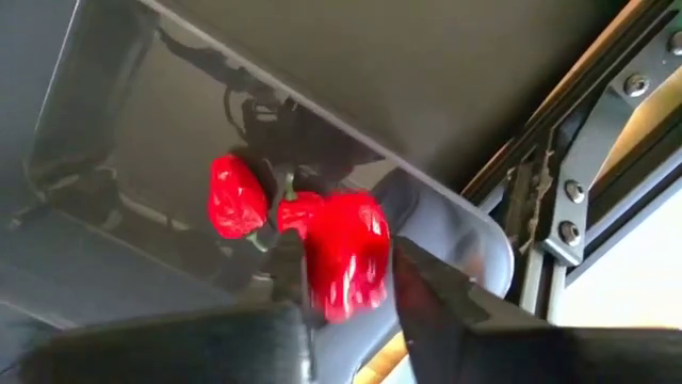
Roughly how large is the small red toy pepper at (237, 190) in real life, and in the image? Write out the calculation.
True size: about 4.7 cm
Edge pixels: (236, 238), (238, 158)
Size in the image = sqrt((238 - 236)^2 + (238 - 158)^2) = 80 px
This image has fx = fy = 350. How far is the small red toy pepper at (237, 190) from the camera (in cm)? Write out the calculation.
Distance = focal length * true size / size in the image = 350 * 4.7 / 80 = 20.6 cm
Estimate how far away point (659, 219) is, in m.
0.202
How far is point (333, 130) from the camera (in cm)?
18.9
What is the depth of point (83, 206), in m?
0.219
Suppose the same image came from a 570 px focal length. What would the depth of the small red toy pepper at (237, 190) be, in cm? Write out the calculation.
Distance = focal length * true size / size in the image = 570 * 4.7 / 80 = 33.5 cm
